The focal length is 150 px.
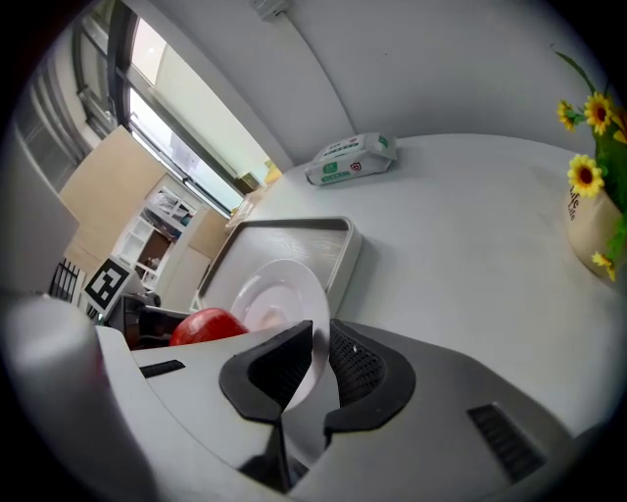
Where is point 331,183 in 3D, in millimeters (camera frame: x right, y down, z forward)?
(26, -142, 309)

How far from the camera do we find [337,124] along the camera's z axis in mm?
386

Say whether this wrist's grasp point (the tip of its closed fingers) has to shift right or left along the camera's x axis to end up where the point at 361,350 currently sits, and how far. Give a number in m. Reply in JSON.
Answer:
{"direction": "right", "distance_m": 0.029}

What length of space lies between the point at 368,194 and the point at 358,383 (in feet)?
0.800

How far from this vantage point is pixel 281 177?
0.520 m

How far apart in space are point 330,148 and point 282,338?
349 millimetres

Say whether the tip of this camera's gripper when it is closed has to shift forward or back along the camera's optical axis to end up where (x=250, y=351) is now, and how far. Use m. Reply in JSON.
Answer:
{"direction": "back", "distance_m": 0.045}

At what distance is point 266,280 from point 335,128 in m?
0.503

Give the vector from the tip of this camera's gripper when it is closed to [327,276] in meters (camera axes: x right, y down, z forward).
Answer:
(0.016, -0.020, 0.071)

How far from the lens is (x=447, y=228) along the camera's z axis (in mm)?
139

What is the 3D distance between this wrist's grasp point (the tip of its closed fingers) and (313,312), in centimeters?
1.3

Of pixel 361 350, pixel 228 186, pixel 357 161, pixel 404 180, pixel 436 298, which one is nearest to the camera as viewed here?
pixel 361 350

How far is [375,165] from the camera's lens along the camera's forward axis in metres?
0.233

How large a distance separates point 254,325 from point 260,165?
1.286 meters

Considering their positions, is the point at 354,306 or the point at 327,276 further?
the point at 327,276

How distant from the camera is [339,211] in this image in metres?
0.247

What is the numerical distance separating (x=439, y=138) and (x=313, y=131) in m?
0.386

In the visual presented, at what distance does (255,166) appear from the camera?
3.612 feet

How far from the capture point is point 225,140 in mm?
899

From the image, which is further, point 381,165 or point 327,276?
point 381,165

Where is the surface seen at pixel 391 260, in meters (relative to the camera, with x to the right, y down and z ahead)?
(0.081, 0.013, 0.158)

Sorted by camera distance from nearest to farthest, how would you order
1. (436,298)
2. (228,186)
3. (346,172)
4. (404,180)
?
(436,298)
(404,180)
(346,172)
(228,186)

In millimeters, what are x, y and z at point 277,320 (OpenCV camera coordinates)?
(-41, 70, 133)

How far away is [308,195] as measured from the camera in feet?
1.095

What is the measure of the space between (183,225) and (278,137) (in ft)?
3.976

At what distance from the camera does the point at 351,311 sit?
5.95 inches

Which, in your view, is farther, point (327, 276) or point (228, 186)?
point (228, 186)
